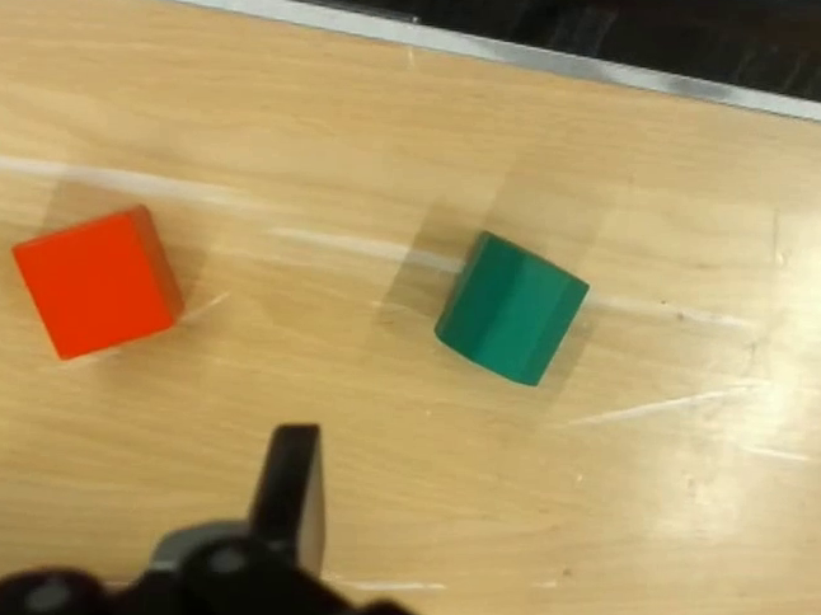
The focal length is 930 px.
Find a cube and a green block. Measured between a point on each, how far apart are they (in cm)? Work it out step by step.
Cube: at (97, 273), depth: about 28.4 cm
Green block: at (515, 295), depth: about 29.8 cm
Difference across the image: about 12.9 cm
Depth difference = 29.8 - 28.4 = 1.4 cm
Total distance = sqrt(difference across the image^2 + depth difference^2) = sqrt(12.9^2 + 1.4^2) = 13.0 cm
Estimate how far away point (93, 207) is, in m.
0.308
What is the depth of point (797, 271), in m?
0.332
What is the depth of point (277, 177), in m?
0.310
